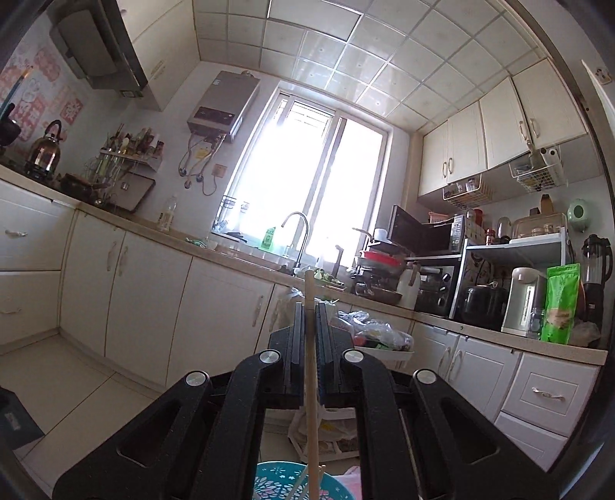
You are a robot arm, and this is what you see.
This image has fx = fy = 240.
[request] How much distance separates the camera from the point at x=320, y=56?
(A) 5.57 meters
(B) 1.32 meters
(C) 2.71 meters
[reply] B
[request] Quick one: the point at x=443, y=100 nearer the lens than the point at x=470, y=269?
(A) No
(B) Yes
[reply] A
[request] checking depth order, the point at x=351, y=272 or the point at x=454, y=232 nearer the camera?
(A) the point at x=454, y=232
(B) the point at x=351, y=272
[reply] A
